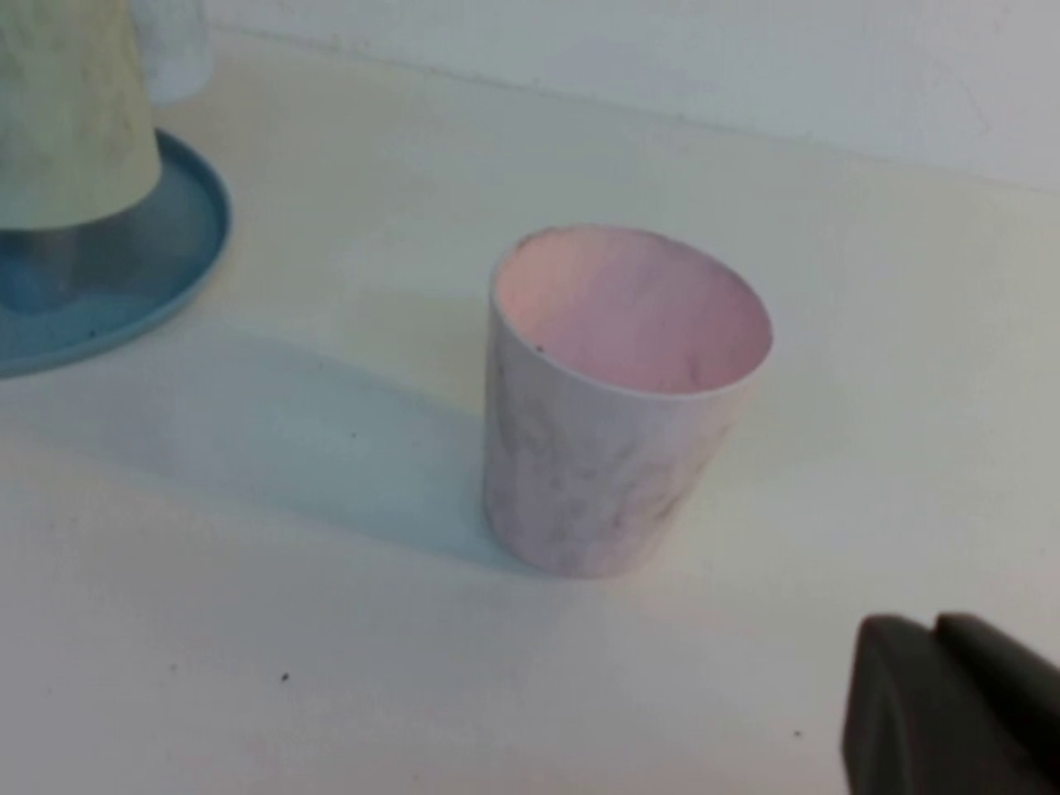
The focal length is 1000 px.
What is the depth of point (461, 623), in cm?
26.8
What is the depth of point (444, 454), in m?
0.307
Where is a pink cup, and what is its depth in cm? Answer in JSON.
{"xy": [620, 462], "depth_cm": 23.9}
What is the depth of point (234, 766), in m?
0.234
